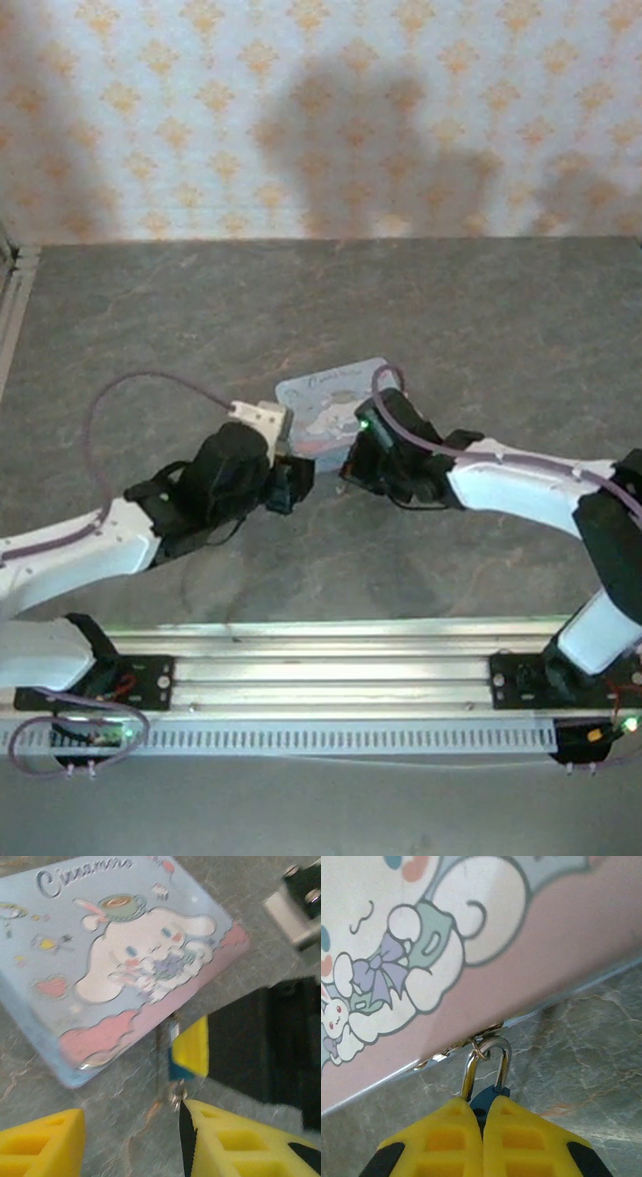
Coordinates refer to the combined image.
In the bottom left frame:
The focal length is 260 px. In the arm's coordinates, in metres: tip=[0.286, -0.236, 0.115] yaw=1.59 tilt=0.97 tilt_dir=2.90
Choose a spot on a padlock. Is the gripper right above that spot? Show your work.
Padlock: pixel (177, 1071)
Going straight down, the gripper lands at: (82, 1132)
Error right in the image ≈ 0.057 m
Error up in the image ≈ 0.037 m
Image right, in the arm's axes = (cos(yaw), sin(yaw)) = (cos(1.59), sin(1.59)) = (-0.019, 1.000)
Image up, in the arm's axes = (-sin(yaw), cos(yaw)) = (-1.000, -0.019)
Move = error right * image right + error up * image up = 0.057 * (-0.019, 1.000) + 0.037 * (-1.000, -0.019) = (-0.038, 0.056) m
Target = tip + move = (0.286, -0.236) + (-0.038, 0.056) = (0.248, -0.180) m
Distance to move = sqrt((-0.038)^2 + 0.056^2) = 0.068 m
Lined up (within 0.02 m)? 0.068 >= 0.02, so no
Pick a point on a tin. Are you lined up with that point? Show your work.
Tin: pixel (105, 956)
Going straight down, the gripper lands at: (82, 1132)
Error right in the image ≈ -0.005 m, after correcting for the viewing angle (in raw pixels, the point is right of the landing spot)
Error up in the image ≈ 0.093 m
Image right, in the arm's axes = (cos(yaw), sin(yaw)) = (cos(1.59), sin(1.59)) = (-0.019, 1.000)
Image up, in the arm's axes = (-sin(yaw), cos(yaw)) = (-1.000, -0.019)
Move = error right * image right + error up * image up = -0.005 * (-0.019, 1.000) + 0.093 * (-1.000, -0.019) = (-0.093, -0.007) m
Target = tip + move = (0.286, -0.236) + (-0.093, -0.007) = (0.193, -0.243) m
Distance to move = sqrt((-0.093)^2 + (-0.007)^2) = 0.093 m
Lined up (within 0.02 m)? 0.093 >= 0.02, so no
